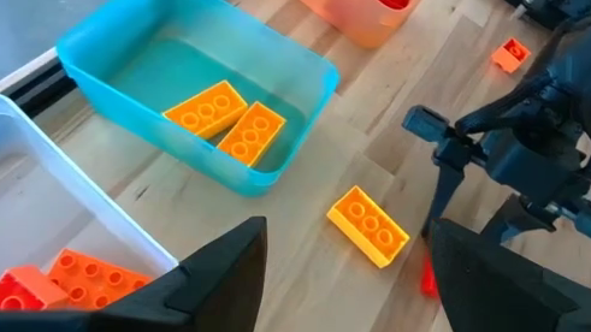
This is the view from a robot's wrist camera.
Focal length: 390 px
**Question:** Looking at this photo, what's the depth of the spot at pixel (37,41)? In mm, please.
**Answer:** Roughly 1333 mm.

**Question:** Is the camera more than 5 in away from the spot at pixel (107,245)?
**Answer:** yes

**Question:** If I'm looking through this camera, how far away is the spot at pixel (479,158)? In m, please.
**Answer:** Roughly 0.305 m.

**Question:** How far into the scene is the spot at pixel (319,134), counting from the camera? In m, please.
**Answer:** 0.378 m from the camera.

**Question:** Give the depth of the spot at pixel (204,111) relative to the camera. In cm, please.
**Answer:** It's 34.0 cm away.

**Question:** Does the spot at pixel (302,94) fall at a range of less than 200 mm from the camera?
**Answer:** no

